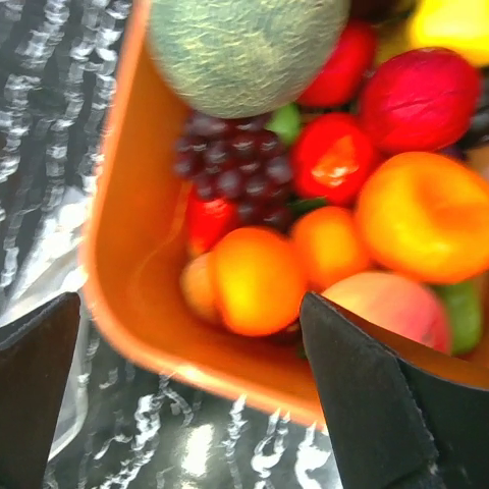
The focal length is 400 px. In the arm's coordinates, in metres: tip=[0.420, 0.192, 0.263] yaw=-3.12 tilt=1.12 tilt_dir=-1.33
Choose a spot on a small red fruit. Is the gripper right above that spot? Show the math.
Small red fruit: pixel (333, 89)
Going straight down, the gripper lands at: (266, 311)
Offset right in the image ~ 0.050 m
Offset up in the image ~ 0.167 m
Image right, in the arm's axes = (cos(yaw), sin(yaw)) = (cos(-3.12), sin(-3.12)) = (-1.000, -0.022)
Image up, in the arm's axes = (-sin(yaw), cos(yaw)) = (0.022, -1.000)
Move = offset right * image right + offset up * image up = 0.050 * (-1.000, -0.022) + 0.167 * (0.022, -1.000) = (-0.046, -0.168) m
Target = tip + move = (0.420, 0.192) + (-0.046, -0.168) = (0.374, 0.024) m
Length of the move = sqrt((-0.046)**2 + (-0.168)**2) = 0.174 m
Lined up (within 0.02 m)? 0.174 >= 0.02, so no
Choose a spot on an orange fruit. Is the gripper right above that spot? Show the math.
Orange fruit: pixel (258, 279)
Going straight down, the gripper lands at: (266, 311)
Offset right in the image ~ -0.003 m
Offset up in the image ~ 0.020 m
Image right, in the arm's axes = (cos(yaw), sin(yaw)) = (cos(-3.12), sin(-3.12)) = (-1.000, -0.022)
Image up, in the arm's axes = (-sin(yaw), cos(yaw)) = (0.022, -1.000)
Move = offset right * image right + offset up * image up = -0.003 * (-1.000, -0.022) + 0.020 * (0.022, -1.000) = (0.003, -0.020) m
Target = tip + move = (0.420, 0.192) + (0.003, -0.020) = (0.423, 0.172) m
Length of the move = sqrt(0.003**2 + (-0.020)**2) = 0.02022 m
Lined up (within 0.02 m)? 0.02022 >= 0.02, so no
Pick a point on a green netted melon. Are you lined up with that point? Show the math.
Green netted melon: pixel (240, 58)
Going straight down, the gripper lands at: (266, 311)
Offset right in the image ~ 0.011 m (measured parallel to the ground, though from here the point appears left of the landing spot)
Offset up in the image ~ 0.130 m
Image right, in the arm's axes = (cos(yaw), sin(yaw)) = (cos(-3.12), sin(-3.12)) = (-1.000, -0.022)
Image up, in the arm's axes = (-sin(yaw), cos(yaw)) = (0.022, -1.000)
Move = offset right * image right + offset up * image up = 0.011 * (-1.000, -0.022) + 0.130 * (0.022, -1.000) = (-0.008, -0.130) m
Target = tip + move = (0.420, 0.192) + (-0.008, -0.130) = (0.412, 0.062) m
Length of the move = sqrt((-0.008)**2 + (-0.130)**2) = 0.130 m
Lined up (within 0.02 m)? 0.130 >= 0.02, so no
